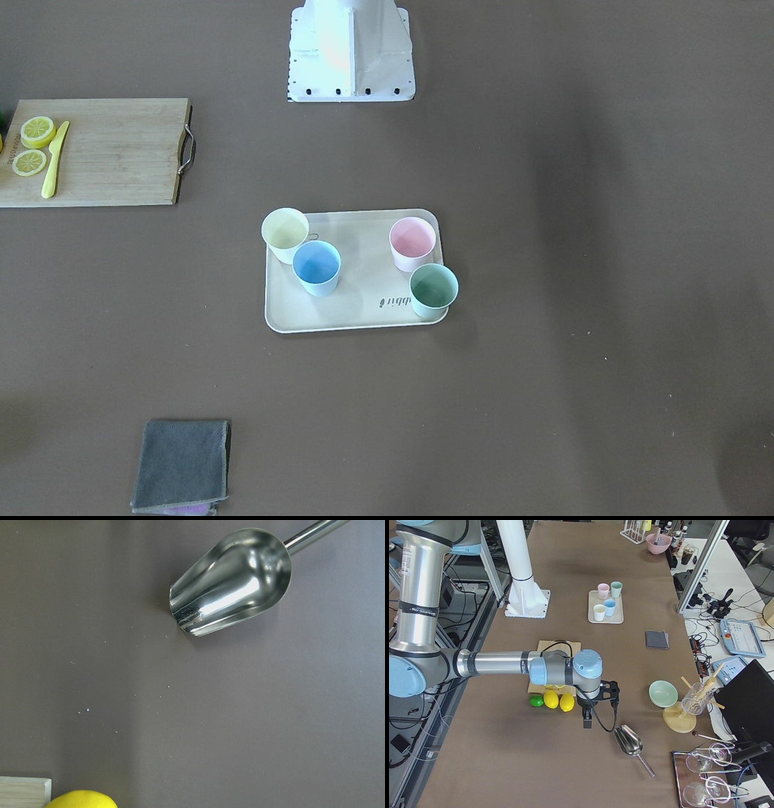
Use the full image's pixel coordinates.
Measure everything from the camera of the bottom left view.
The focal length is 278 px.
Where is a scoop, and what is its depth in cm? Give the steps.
Position in the image: (232, 583)
Opposite edges: (230, 534), (283, 596)
Size in the image = √((283 - 230)² + (596 - 534)²) = 82 px
Real size ≈ 9.4 cm
Distance from the camera = focal length · real size / size in the image = 278 · 9.4 / 82 = 31.9 cm
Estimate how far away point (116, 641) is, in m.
0.346
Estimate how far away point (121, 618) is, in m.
0.347
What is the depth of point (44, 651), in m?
0.340
